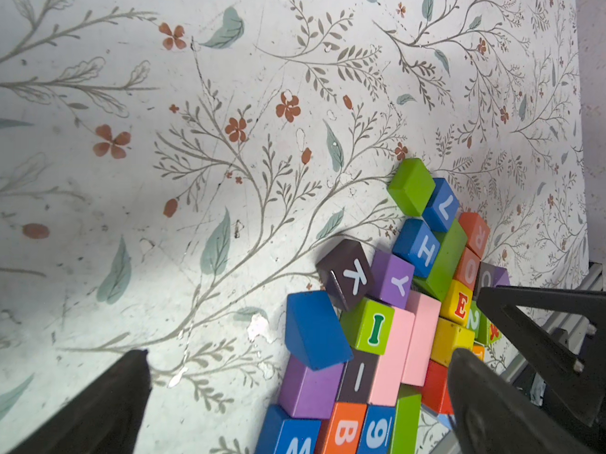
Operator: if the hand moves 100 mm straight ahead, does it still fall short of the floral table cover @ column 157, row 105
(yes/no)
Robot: No.
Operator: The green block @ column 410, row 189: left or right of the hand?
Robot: It's right for the green block @ column 410, row 189.
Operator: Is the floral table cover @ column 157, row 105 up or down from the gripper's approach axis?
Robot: Shift up.
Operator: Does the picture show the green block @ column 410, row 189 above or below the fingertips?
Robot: In the picture, the green block @ column 410, row 189 is above the fingertips.
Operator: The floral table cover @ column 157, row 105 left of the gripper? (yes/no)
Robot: Yes.
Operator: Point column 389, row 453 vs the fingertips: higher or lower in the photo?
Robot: Point column 389, row 453 is lower in the photo.
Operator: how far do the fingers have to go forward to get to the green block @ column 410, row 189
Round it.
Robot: The green block @ column 410, row 189: 14 cm.
